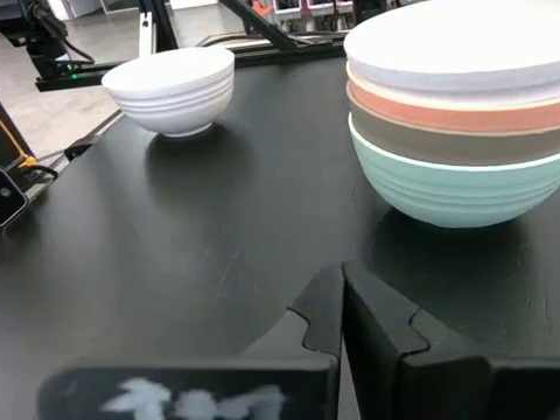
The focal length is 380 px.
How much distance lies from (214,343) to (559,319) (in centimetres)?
19.7

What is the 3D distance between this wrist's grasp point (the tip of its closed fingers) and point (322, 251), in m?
0.165

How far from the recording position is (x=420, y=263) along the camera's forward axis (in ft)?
0.811

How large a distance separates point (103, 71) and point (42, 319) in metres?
0.601

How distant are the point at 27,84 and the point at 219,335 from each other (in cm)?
433.8

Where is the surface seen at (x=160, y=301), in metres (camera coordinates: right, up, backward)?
(-0.080, -0.062, -0.260)

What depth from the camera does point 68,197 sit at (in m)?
0.393

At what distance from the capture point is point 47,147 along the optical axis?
243.6cm

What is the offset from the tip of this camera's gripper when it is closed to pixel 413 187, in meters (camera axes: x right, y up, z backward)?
(0.063, 0.033, -0.115)

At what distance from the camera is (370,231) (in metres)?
0.279

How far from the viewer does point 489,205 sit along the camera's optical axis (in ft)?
0.700

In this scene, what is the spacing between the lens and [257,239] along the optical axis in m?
0.294

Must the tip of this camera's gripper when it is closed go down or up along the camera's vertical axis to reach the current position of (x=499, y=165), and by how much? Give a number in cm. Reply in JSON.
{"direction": "up", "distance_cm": 4.3}

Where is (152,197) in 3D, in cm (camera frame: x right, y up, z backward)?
(-12.1, 1.2, -36.7)

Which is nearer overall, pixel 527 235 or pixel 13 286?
pixel 527 235

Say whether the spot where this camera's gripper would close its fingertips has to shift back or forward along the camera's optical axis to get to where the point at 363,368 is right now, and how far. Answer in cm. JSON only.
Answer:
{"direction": "back", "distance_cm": 3.0}

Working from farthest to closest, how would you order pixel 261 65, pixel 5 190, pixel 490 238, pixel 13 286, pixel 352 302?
pixel 261 65 > pixel 5 190 > pixel 13 286 > pixel 490 238 > pixel 352 302

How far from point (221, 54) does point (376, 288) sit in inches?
17.31

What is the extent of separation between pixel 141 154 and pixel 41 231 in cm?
13.9

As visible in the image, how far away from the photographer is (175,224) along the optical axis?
0.327 metres

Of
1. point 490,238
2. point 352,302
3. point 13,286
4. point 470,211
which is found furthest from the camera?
point 13,286

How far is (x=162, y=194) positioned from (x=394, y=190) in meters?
0.227

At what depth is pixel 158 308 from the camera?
256mm

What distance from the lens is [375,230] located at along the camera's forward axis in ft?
0.917

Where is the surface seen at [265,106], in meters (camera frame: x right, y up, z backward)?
(-0.019, 0.136, -0.503)

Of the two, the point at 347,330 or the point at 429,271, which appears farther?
the point at 429,271

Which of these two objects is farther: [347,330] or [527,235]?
[527,235]
